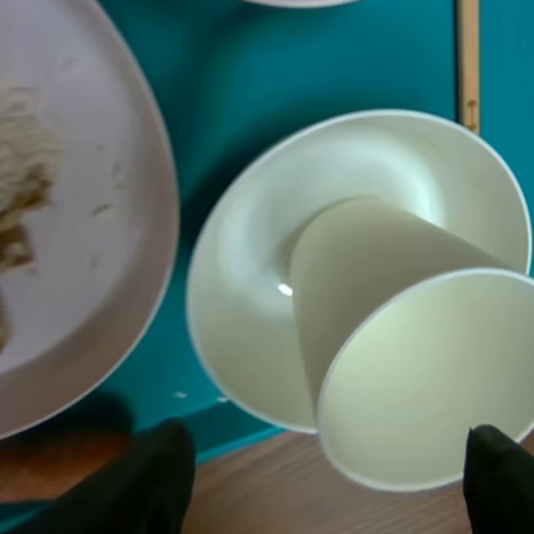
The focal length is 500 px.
**Question:** Would a person carrying the teal tray located at (259, 70) over to the round plate located at (84, 297) have to move it toward the right or the left side of the photo?
**Answer:** Left.

**Question:** In the image, does the round plate located at (84, 297) appear up or down from the teal tray located at (259, 70)?
**Answer:** Down.

**Question:** Picture the gripper moving 50 mm forward the way it points: would its fingertips end up past the round plate located at (84, 297)? Reply YES or NO.
**Answer:** NO.

